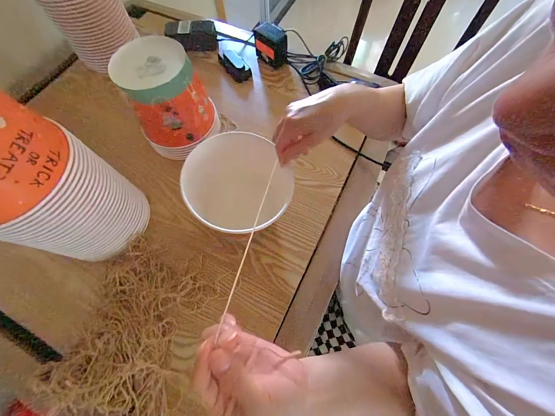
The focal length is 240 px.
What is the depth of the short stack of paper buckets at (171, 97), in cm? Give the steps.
Edges: (130, 41), (194, 147)
True size ≈ 24.6 cm
Size in the image = √((194 − 130)² + (147 − 41)²) = 124 px
Distance = focal length × true size / size in the image = 240 × 24.6 / 124 = 47.6 cm
